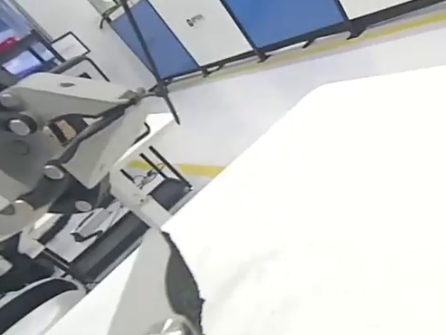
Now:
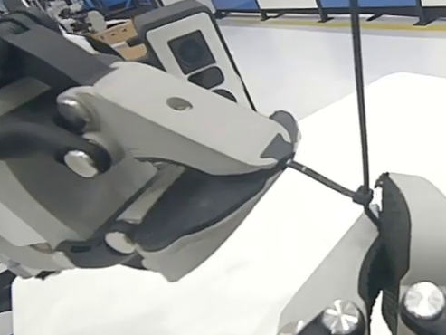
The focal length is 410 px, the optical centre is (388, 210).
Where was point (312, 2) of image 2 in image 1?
[246, 46]
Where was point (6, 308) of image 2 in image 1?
out of view
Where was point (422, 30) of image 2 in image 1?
[356, 42]
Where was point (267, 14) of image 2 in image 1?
[207, 70]
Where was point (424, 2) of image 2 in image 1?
[350, 15]
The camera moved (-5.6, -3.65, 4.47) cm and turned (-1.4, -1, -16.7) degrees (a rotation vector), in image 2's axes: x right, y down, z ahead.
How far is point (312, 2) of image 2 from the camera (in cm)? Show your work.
Same point in image 1: (246, 46)
Lens distortion: small
Corrected for the turn = (246, 46) rotated by (1.4, 1, 16.7) degrees = (307, 2)
Shift in x = 307 - 312 = -5 px, too small to triangulate
Depth by eye ≈ 378.9 cm
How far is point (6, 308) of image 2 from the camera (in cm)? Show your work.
Same point in image 1: out of view, so can't triangulate
Depth by eye ≈ 133.1 cm
